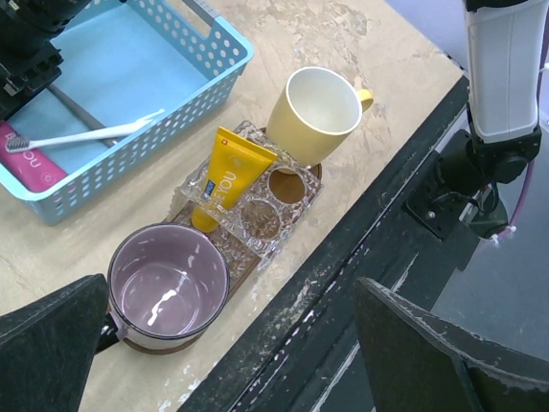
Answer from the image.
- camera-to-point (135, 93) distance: 49 cm
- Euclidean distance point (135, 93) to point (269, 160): 27 cm
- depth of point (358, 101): 42 cm
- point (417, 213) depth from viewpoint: 55 cm
